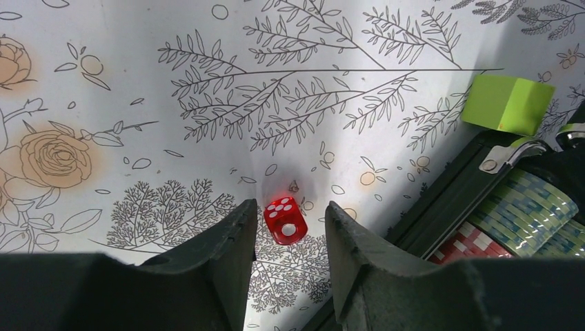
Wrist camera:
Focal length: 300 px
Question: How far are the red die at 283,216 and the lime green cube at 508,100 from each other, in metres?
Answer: 0.118 m

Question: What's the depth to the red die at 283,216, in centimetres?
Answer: 14.0 cm

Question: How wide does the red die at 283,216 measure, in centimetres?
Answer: 1.7 cm

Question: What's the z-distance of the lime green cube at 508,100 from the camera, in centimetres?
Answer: 13.6 cm

